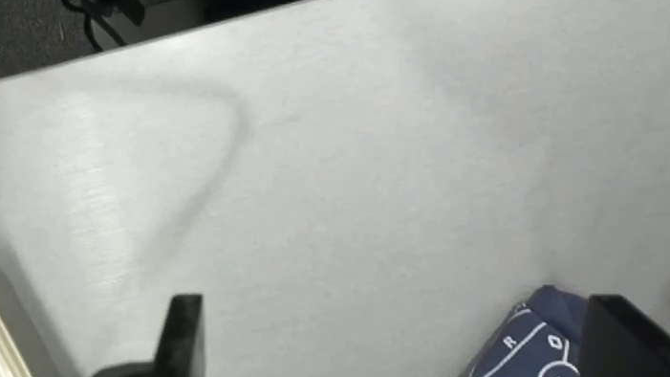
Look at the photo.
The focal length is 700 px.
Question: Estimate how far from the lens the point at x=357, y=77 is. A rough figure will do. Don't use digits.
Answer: Fifty centimetres

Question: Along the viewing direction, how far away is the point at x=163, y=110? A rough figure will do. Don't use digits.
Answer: Fifty centimetres

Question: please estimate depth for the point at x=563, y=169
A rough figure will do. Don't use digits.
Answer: Fifty-one centimetres

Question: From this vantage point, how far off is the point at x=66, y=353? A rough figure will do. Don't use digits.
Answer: Fifty centimetres

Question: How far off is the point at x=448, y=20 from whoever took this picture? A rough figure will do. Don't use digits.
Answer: Fifty centimetres

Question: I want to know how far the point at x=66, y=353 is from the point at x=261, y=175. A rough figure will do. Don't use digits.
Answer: Twenty centimetres

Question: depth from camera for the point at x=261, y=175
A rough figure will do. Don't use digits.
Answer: Fifty centimetres

